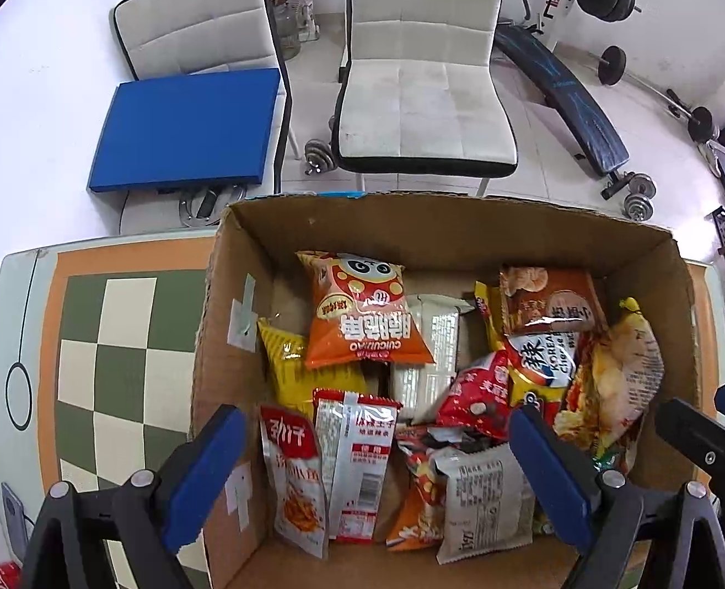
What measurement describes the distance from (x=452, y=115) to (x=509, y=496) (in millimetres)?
781

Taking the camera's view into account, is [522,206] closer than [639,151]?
Yes

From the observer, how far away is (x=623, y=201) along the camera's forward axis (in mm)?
1115

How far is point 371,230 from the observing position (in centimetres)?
22.2

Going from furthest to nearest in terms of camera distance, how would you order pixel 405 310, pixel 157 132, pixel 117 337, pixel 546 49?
pixel 546 49 → pixel 157 132 → pixel 117 337 → pixel 405 310

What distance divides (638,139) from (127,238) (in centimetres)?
215.3

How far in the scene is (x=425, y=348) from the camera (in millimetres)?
225

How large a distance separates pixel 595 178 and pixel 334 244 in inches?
56.83

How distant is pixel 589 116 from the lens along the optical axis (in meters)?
1.079

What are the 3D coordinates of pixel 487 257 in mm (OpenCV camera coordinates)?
(97, -29, 251)

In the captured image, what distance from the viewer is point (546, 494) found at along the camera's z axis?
7.4 cm

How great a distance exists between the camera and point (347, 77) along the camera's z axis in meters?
0.770

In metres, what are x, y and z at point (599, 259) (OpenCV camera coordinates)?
(0.199, -0.032, 0.233)

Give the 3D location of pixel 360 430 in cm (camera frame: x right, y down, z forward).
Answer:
(-0.2, 9.3, 21.9)

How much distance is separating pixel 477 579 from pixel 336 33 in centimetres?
213.4

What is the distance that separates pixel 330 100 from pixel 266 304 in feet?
4.351

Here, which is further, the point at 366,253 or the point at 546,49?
the point at 546,49

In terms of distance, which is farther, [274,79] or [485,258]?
[274,79]

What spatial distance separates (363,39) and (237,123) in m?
0.434

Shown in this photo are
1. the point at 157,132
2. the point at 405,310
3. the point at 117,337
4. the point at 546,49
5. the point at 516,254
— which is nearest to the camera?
the point at 405,310

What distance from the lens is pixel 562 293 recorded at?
0.231m

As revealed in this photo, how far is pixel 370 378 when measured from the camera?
24.6 centimetres
